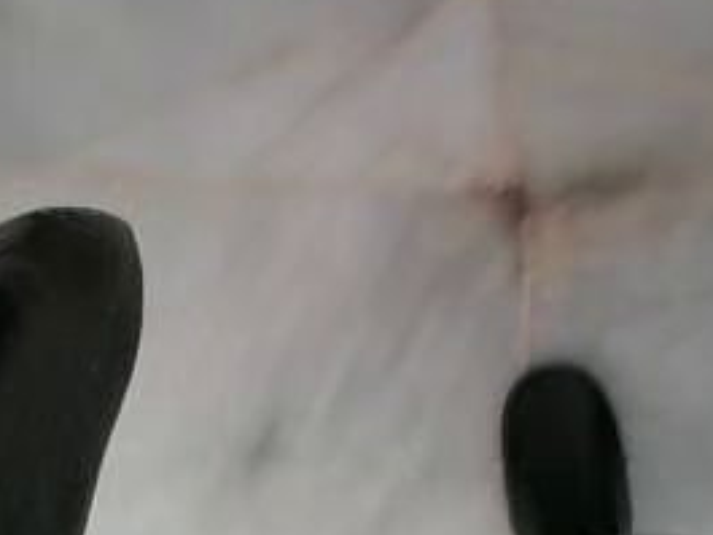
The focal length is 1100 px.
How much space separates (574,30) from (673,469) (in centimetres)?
26.7

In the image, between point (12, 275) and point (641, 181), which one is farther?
point (641, 181)

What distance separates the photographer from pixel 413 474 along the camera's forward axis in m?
0.67

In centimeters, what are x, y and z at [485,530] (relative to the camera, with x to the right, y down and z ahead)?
(7.8, 15.7, 66.3)

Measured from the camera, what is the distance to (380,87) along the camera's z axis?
2.190 feet

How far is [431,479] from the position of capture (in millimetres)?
667

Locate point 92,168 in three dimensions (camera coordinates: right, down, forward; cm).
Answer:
(-16.5, -6.3, 69.7)

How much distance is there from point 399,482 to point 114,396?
22.95 inches

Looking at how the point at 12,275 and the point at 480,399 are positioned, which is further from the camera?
the point at 480,399

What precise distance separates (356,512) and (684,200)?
27.1cm

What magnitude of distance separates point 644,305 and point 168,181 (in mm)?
301

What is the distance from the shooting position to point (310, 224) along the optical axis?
675 millimetres

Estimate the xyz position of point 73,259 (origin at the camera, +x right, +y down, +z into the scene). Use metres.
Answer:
(-0.022, -0.001, 0.088)

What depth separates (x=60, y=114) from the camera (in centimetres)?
70.1

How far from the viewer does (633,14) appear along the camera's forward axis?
2.112 feet

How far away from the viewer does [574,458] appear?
2.044ft

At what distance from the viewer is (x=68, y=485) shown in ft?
0.29

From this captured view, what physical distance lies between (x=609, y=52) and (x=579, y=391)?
20.3 centimetres

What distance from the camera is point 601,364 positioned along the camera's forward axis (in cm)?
65.0

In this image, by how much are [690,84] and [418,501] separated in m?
0.30
